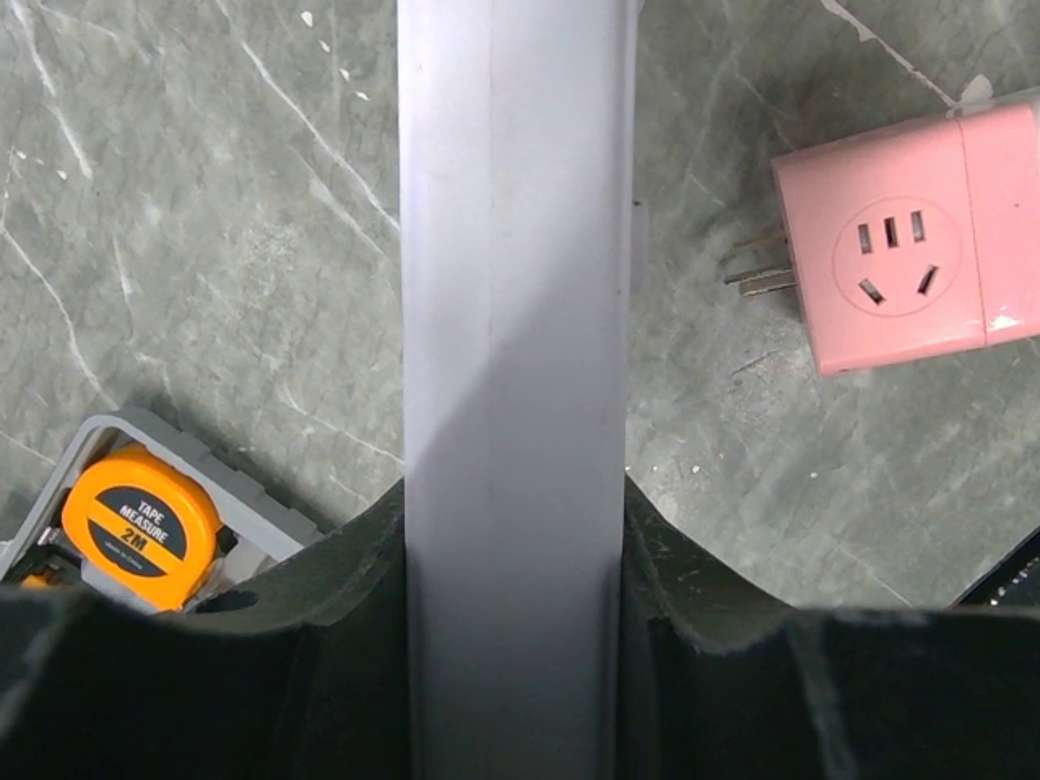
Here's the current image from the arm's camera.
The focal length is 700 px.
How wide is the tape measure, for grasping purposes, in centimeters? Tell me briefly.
Roughly 6.0 cm.
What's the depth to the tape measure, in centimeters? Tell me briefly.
26.9 cm.
